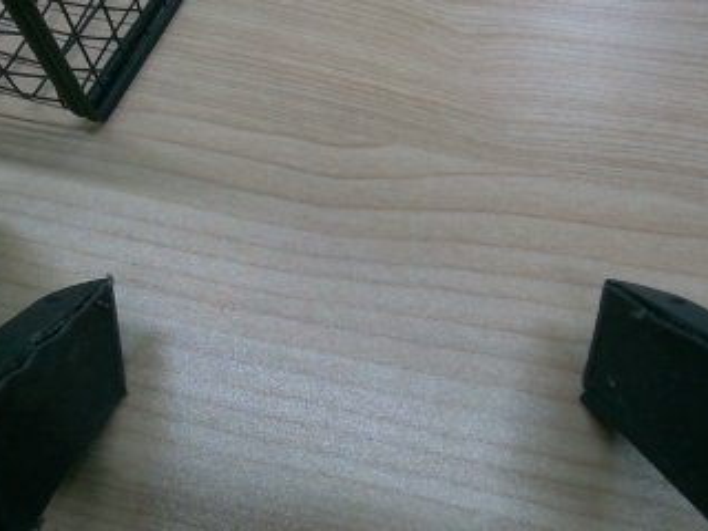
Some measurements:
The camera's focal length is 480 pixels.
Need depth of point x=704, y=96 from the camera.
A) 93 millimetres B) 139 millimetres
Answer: B
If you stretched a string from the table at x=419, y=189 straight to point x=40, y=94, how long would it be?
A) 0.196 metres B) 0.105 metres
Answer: B
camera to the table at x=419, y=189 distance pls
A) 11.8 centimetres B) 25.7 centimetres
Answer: A
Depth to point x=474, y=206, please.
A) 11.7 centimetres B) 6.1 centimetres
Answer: A
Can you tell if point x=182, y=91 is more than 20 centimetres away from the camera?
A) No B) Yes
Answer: A
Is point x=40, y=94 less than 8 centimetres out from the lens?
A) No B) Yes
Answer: A
